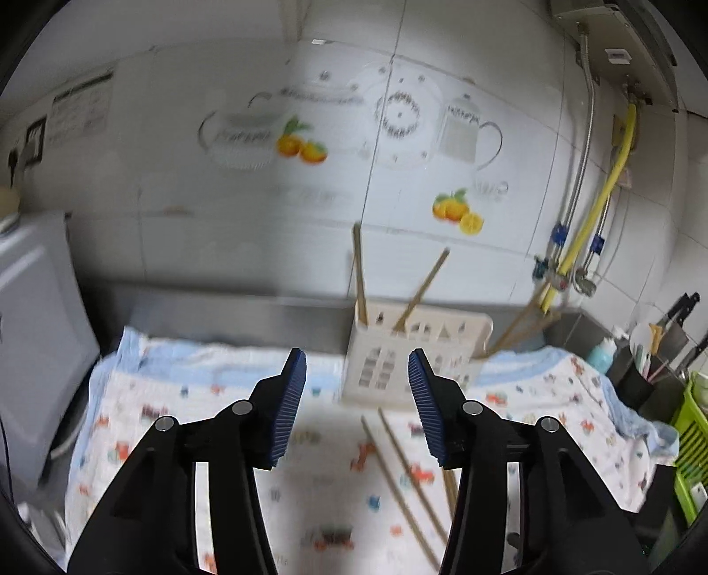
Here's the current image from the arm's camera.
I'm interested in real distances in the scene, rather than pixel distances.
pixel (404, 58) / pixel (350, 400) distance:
47.7 cm.
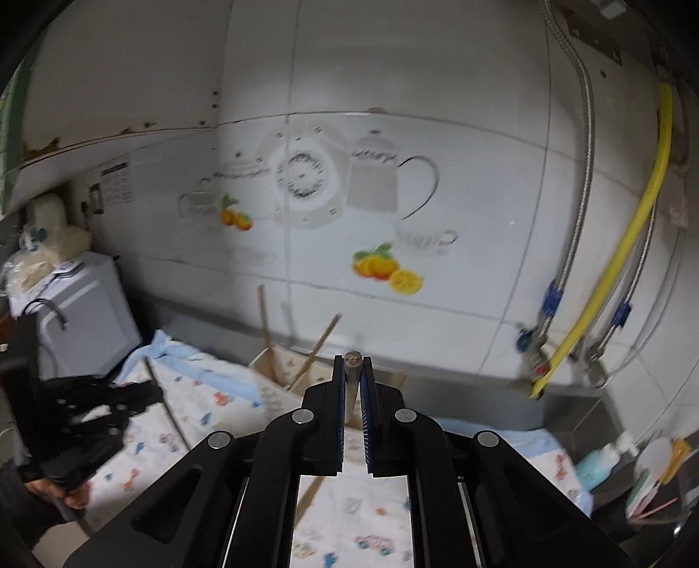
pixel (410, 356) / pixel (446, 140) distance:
32.4 cm.
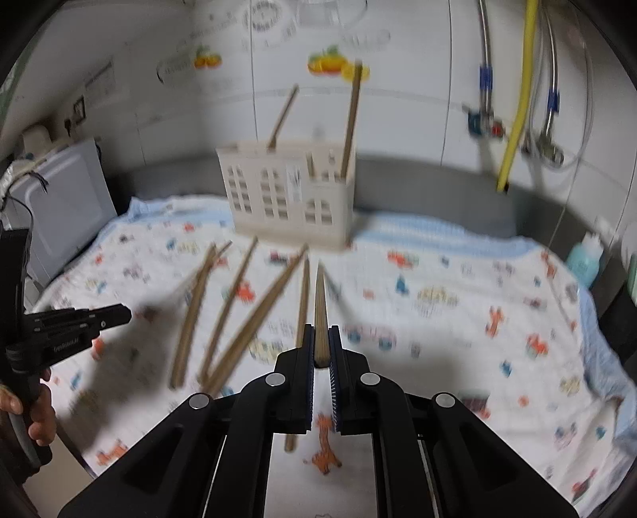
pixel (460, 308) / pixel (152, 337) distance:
37.3 cm.
